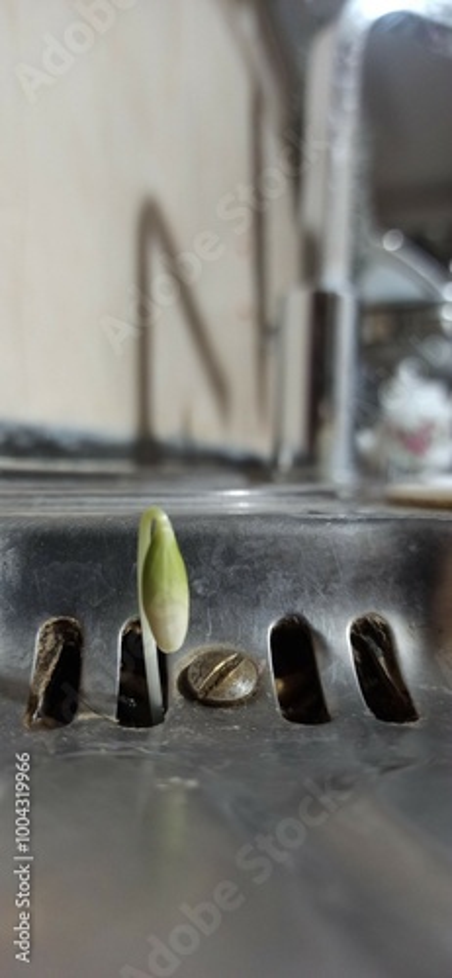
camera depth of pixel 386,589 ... 0.195 m
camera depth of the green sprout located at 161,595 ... 0.163 m
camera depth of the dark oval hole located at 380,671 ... 0.187 m
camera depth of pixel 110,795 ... 0.146 m
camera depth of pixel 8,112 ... 0.258 m
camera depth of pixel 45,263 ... 0.278 m
